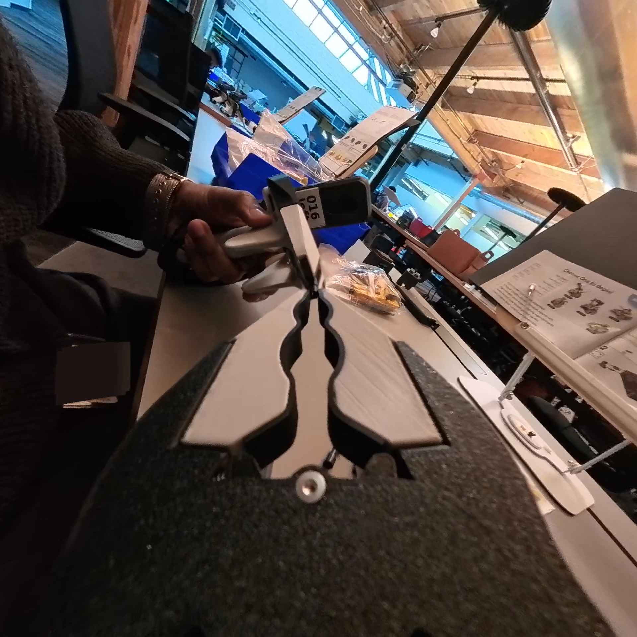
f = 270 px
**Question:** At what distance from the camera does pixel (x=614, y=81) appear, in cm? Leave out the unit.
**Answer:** 239.2

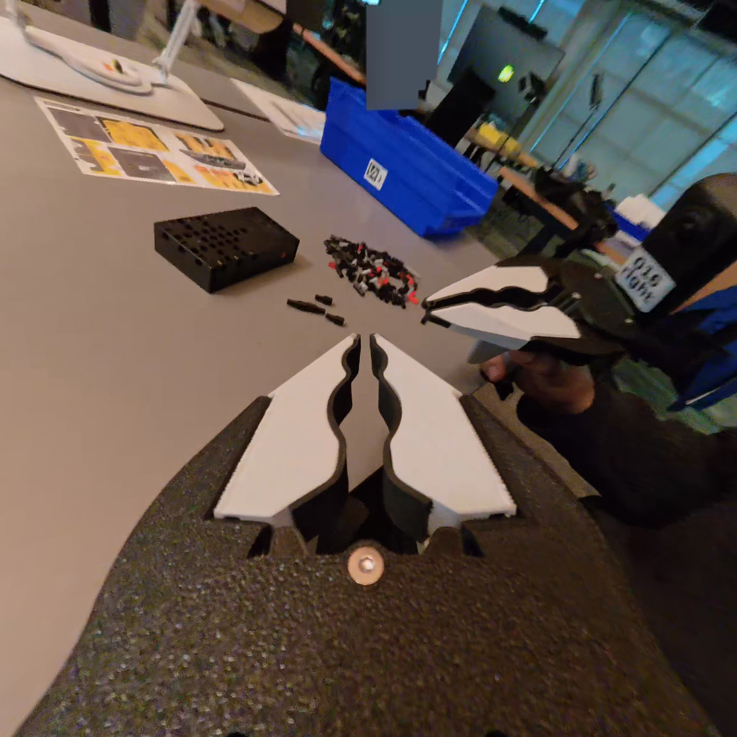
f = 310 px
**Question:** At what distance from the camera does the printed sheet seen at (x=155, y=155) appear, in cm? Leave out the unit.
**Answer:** 32.4

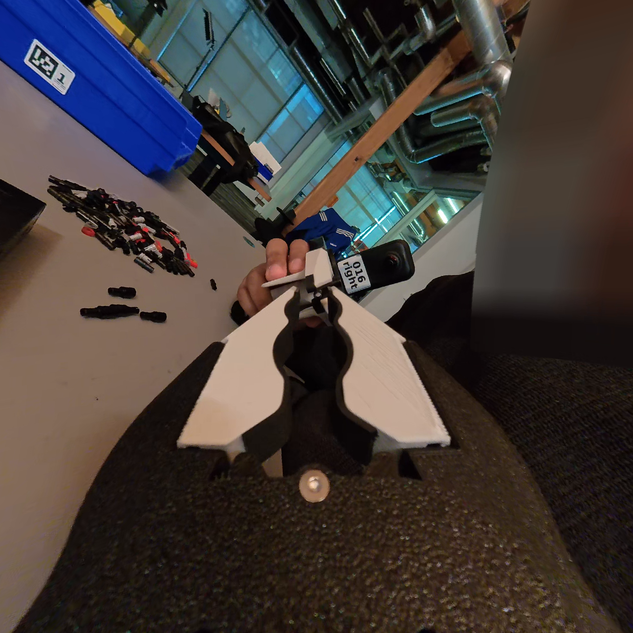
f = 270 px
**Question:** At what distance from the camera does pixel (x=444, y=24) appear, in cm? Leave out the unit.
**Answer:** 225.4

